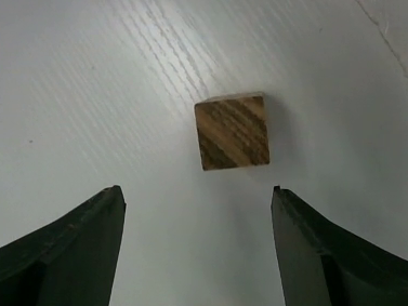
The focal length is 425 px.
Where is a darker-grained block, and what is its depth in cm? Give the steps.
Pixel: (233, 132)
Endpoints: (228, 95), (235, 167)
Size in the image = sqrt((235 - 228)^2 + (167 - 95)^2) = 72 px
Real size: about 3.1 cm
Depth = focal length * real size / size in the image = 425 * 3.1 / 72 = 18.3 cm
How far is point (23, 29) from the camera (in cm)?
24.3
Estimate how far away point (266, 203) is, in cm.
24.2
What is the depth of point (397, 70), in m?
0.222
